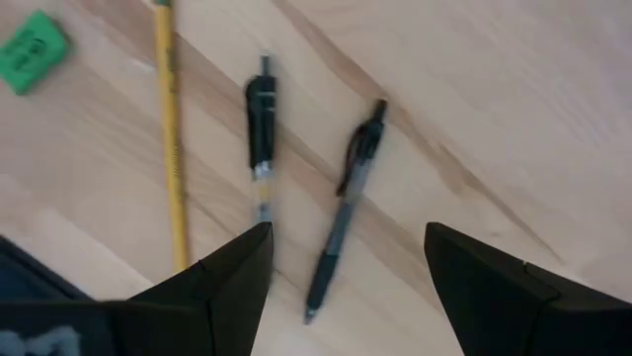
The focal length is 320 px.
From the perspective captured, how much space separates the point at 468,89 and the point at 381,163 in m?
0.056

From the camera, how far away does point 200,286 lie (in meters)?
0.063

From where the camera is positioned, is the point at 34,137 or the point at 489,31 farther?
the point at 34,137

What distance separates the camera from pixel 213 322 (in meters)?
0.060

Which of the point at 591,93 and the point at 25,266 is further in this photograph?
the point at 25,266

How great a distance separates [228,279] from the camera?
0.067m

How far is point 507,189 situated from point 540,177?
0.017 metres

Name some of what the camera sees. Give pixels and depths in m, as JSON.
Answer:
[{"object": "green eraser", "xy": [31, 49], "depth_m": 0.163}, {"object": "yellow pencil", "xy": [172, 149], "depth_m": 0.175}]

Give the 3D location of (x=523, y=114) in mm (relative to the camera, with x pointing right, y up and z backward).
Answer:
(103, 32, -157)

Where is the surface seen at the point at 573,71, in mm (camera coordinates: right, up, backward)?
(121, 51, -149)

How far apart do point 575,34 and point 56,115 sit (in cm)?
27.0

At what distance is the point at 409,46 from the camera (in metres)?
0.152

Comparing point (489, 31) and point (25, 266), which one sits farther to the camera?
point (25, 266)

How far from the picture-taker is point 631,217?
0.168m

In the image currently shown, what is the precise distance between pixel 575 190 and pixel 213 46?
0.202m

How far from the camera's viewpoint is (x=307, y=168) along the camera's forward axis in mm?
176

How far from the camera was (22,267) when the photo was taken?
8.56 inches

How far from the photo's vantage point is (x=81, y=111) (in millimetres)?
177
